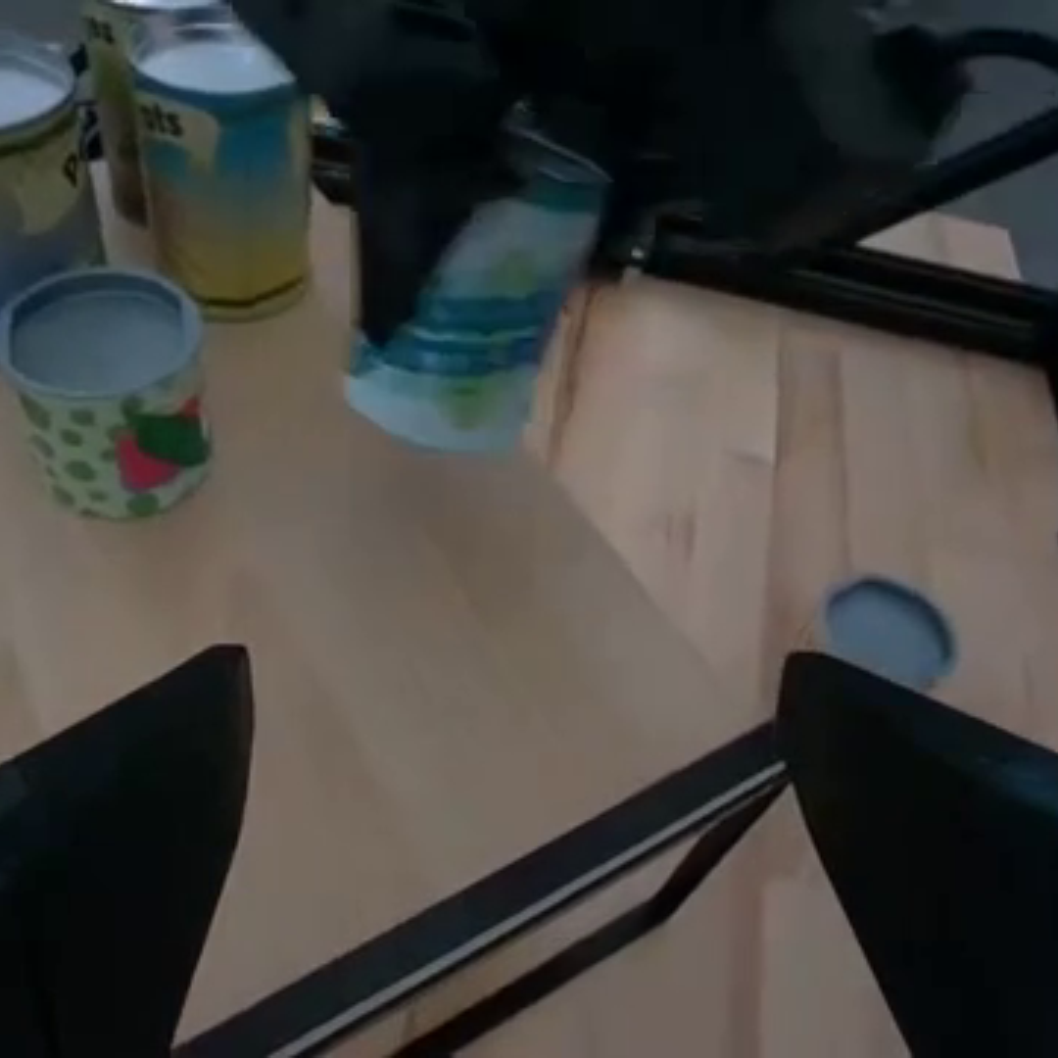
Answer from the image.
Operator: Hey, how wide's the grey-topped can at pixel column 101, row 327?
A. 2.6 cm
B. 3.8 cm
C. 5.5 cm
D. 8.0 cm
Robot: C
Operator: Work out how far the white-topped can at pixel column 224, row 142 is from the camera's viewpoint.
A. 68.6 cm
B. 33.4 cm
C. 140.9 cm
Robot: B
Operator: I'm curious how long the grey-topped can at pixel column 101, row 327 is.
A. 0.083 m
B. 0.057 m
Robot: A
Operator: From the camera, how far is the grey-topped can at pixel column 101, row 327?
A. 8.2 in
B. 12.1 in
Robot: B
